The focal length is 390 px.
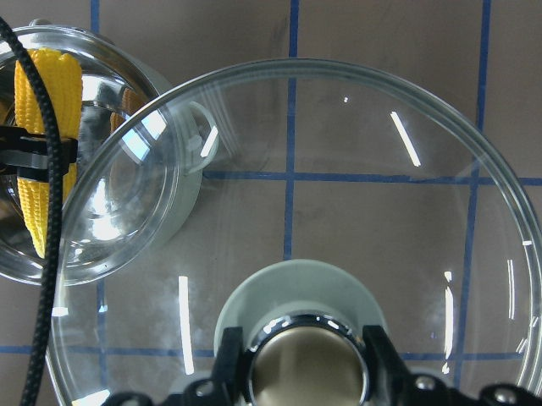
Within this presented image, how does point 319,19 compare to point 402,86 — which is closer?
point 402,86

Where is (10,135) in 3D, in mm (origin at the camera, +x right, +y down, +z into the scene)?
(-188, -46, 276)

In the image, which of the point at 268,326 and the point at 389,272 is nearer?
the point at 268,326

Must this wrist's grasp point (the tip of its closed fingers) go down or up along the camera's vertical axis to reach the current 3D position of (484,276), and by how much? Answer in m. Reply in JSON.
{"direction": "down", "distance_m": 0.039}

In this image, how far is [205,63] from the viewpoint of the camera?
0.482m

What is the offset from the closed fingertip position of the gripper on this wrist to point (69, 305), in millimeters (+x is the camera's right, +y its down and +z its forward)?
(-118, -5, 43)

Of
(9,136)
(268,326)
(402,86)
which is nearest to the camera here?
(268,326)

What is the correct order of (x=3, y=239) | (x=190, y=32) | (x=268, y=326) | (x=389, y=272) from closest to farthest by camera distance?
(x=268, y=326), (x=3, y=239), (x=190, y=32), (x=389, y=272)

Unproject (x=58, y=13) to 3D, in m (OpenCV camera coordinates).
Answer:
(-0.264, -0.227, 0.473)

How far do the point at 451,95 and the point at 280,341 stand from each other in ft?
1.497

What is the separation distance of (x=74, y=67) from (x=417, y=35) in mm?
387

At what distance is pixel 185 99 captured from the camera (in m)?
0.189

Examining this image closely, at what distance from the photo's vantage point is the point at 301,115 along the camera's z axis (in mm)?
431

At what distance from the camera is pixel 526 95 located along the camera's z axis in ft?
1.605

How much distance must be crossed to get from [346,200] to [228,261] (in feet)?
0.563

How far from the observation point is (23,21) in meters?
0.473

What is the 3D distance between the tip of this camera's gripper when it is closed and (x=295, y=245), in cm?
34.1

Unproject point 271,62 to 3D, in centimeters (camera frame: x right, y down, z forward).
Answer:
(-0.2, -6.5, 18.3)

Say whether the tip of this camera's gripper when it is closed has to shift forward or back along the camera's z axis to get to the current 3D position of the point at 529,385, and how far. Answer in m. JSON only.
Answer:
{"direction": "forward", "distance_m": 0.022}

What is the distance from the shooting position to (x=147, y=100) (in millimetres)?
360

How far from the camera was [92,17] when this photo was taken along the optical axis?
1.556 feet

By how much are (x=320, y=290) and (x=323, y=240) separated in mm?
358

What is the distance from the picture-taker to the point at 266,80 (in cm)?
19.0

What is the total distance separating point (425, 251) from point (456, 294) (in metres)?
0.072

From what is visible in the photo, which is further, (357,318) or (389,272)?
(389,272)

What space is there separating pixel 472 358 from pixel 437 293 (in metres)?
0.103

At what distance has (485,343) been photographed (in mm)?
521
